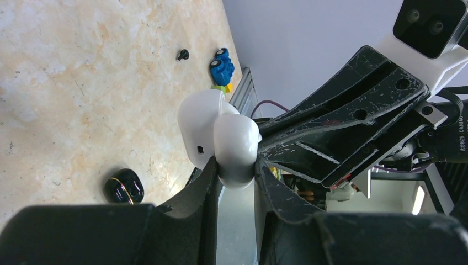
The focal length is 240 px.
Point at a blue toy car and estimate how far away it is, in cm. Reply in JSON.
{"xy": [221, 66], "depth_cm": 54.5}
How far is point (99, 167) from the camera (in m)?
0.279
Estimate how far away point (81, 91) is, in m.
0.262
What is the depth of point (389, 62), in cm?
16.9
